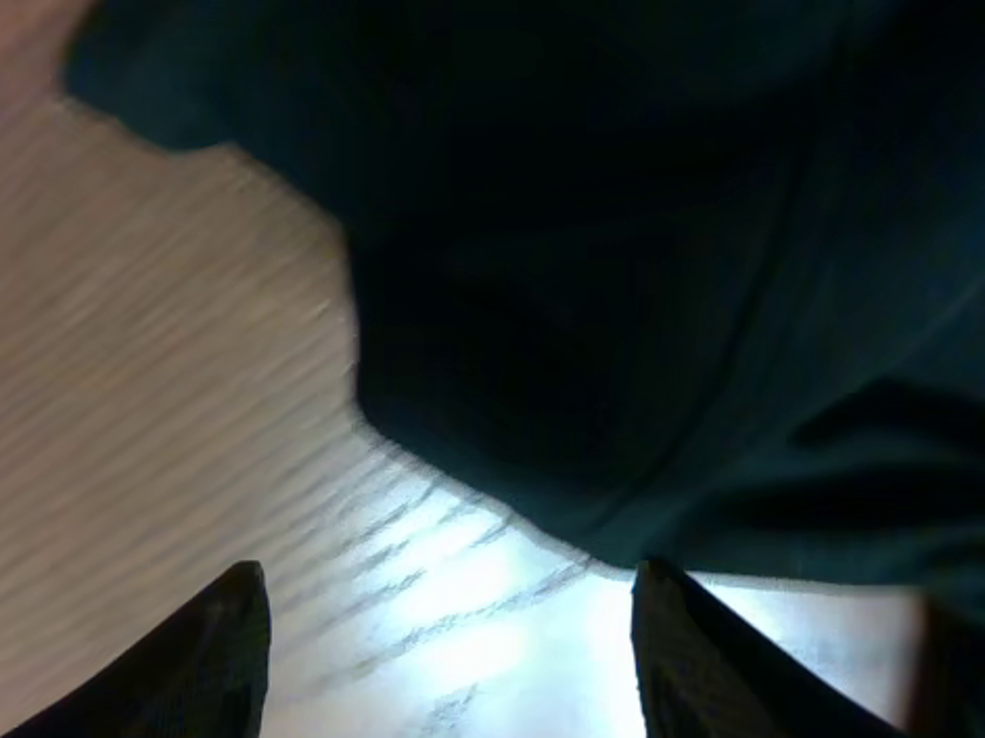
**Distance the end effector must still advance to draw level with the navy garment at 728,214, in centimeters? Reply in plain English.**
The gripper's remaining advance to be level with the navy garment at 728,214 is 5.0 cm.

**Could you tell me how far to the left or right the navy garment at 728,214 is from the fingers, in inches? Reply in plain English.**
The side offset from the fingertips to the navy garment at 728,214 works out to 2.0 in to the right.

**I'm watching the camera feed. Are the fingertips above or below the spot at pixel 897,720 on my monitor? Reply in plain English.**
In the picture, the fingertips are above the spot at pixel 897,720.

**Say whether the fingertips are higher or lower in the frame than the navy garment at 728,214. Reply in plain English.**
In the frame, the fingertips appear lower than the navy garment at 728,214.

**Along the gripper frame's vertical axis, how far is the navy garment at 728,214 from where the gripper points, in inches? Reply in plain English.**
In the tool frame, the vertical correction needed to align with the navy garment at 728,214 is 1.8 in up.

